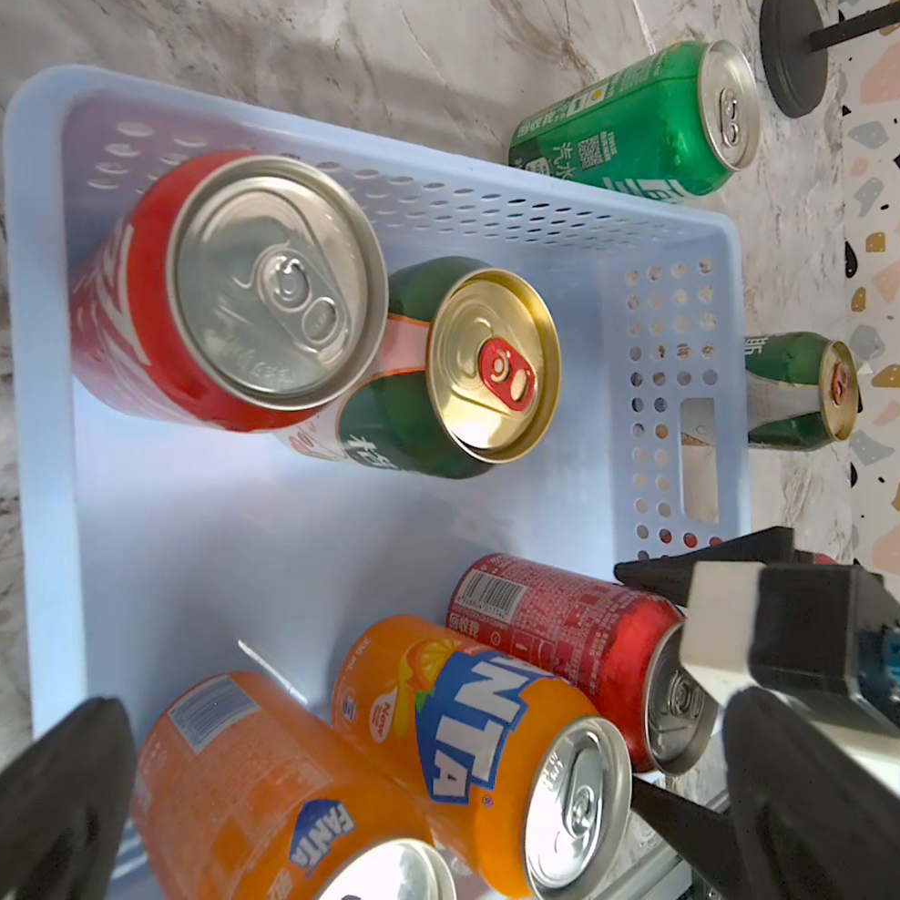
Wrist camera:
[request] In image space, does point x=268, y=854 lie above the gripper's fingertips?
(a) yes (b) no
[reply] b
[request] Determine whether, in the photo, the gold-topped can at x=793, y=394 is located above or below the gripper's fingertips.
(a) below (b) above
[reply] b
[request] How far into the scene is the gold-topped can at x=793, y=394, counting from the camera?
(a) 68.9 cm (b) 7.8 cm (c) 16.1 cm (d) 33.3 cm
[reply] d
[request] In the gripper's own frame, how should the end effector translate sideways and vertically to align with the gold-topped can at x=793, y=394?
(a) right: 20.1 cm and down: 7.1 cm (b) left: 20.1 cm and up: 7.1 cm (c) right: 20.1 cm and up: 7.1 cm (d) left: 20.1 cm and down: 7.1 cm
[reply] a
